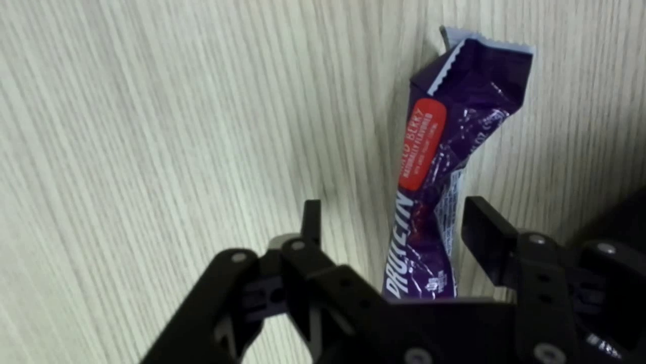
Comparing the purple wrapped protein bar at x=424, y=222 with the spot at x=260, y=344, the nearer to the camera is the purple wrapped protein bar at x=424, y=222.
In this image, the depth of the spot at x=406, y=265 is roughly 6.3 inches.
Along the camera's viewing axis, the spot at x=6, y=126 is 6.7 inches out.
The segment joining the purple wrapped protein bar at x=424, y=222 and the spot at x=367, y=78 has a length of 2.6 inches.
